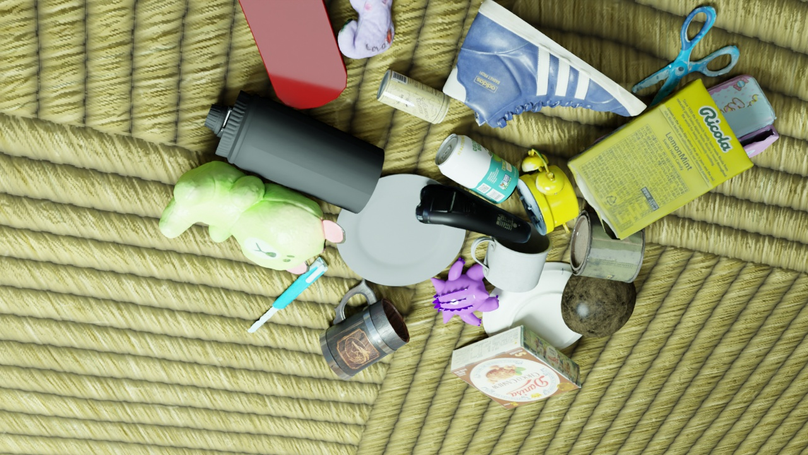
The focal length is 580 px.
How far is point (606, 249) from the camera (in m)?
0.75
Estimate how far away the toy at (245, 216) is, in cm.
70.7
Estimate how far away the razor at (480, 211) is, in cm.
74.6
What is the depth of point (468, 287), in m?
0.81
